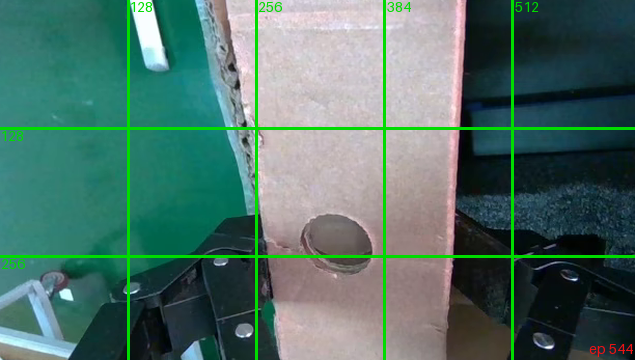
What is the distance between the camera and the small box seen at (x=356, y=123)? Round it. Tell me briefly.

Roughly 0.12 m.

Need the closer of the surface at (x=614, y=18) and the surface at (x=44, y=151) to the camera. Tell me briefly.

It's the surface at (x=614, y=18).

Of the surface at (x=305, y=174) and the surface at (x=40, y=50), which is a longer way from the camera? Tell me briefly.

The surface at (x=40, y=50) is farther.

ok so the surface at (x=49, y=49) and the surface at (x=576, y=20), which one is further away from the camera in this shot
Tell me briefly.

Farther: the surface at (x=49, y=49)

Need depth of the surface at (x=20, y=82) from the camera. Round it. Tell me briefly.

I'd estimate 1.52 m.

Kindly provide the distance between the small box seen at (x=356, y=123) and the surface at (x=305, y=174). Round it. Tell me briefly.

Somewhere around 0.02 m.

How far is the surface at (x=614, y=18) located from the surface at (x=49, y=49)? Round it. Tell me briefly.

Estimated: 1.54 m.

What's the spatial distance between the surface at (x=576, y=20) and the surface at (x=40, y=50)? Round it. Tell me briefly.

About 1.55 m apart.

